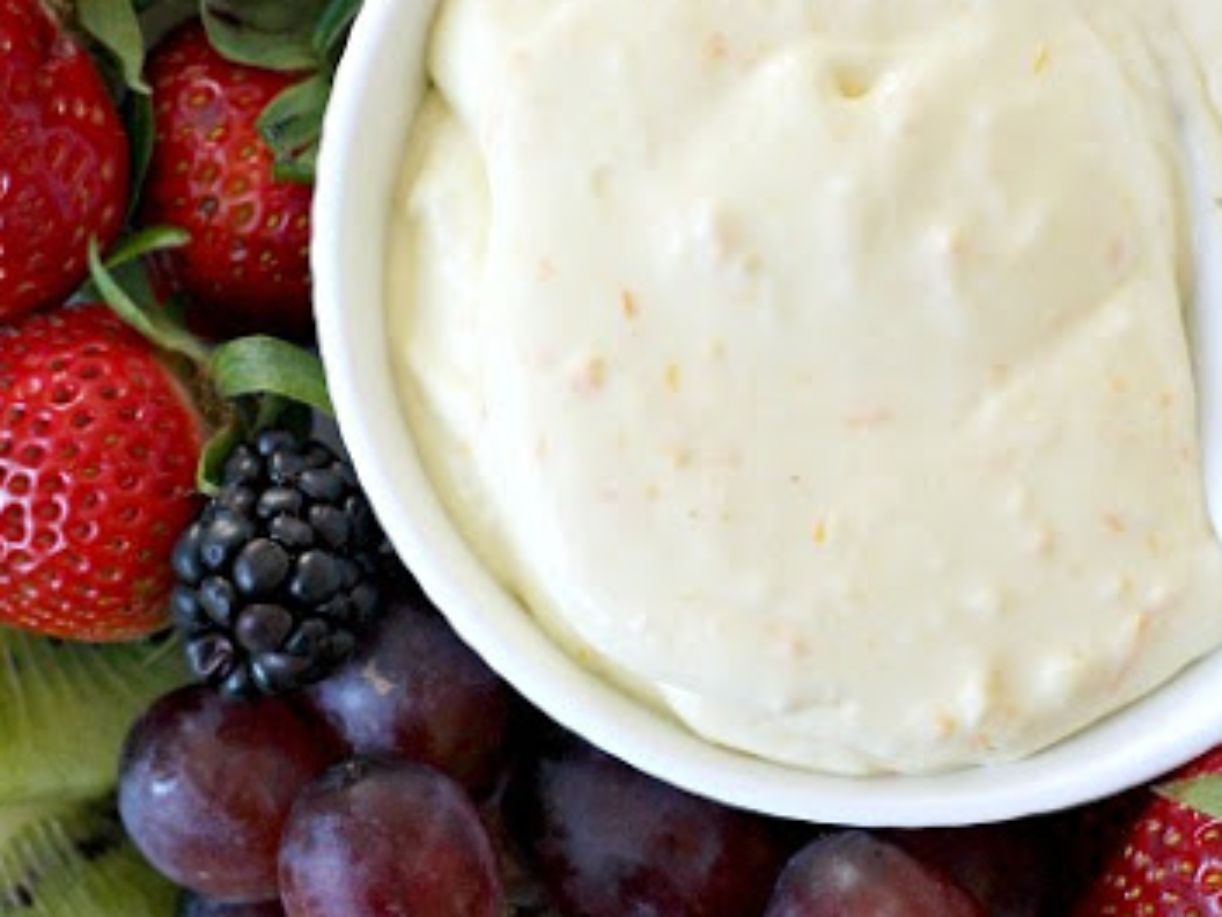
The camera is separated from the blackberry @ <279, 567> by 36.2 cm.
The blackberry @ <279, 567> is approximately 2.0 cm in width.
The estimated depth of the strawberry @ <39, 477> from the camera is 36.8 cm.
